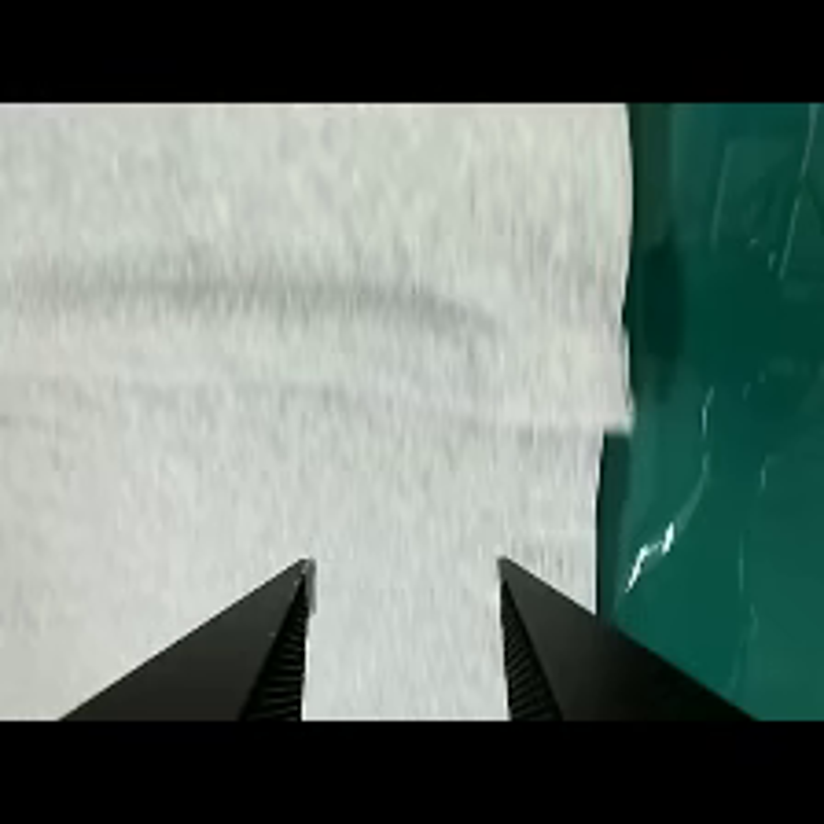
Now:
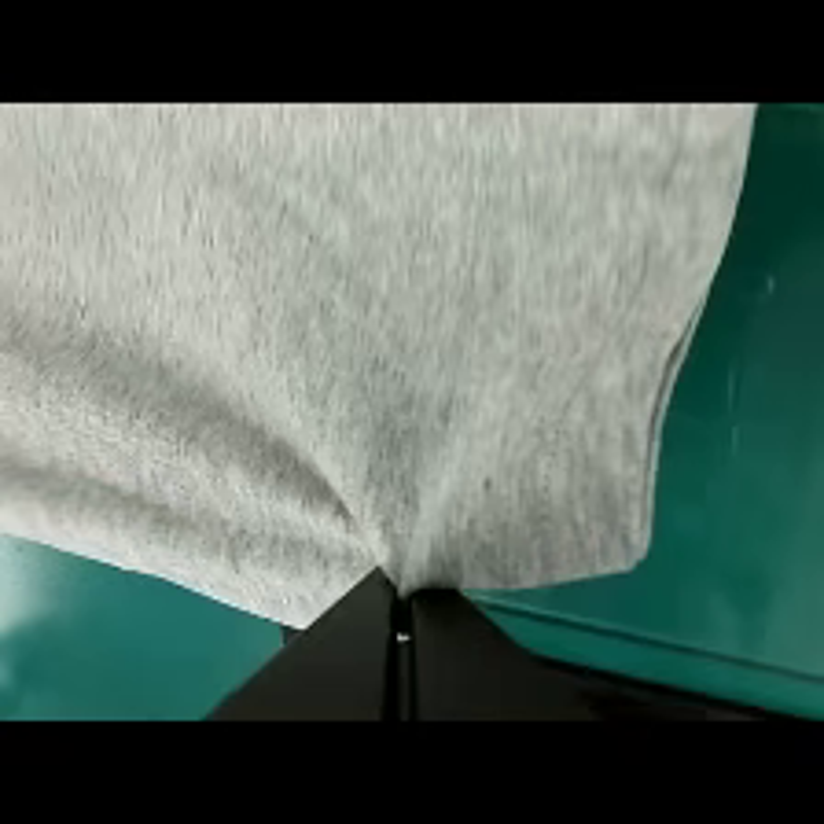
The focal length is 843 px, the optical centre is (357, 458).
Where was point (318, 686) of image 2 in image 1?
on the gripper
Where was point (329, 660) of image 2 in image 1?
on the gripper
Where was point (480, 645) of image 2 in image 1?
on the gripper
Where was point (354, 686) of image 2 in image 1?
on the gripper
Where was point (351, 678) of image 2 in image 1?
on the gripper
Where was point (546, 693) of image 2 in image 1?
on the gripper
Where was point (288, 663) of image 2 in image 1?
on the gripper
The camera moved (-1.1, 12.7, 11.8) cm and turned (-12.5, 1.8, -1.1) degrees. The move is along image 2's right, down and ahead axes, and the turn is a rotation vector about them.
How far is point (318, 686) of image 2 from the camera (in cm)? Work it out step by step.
Match in image 1: it moves with the camera, so can't triangulate
Depth ~ 11.2 cm
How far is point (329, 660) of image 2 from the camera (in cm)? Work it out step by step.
Match in image 1: it moves with the camera, so can't triangulate
Depth ~ 12.0 cm
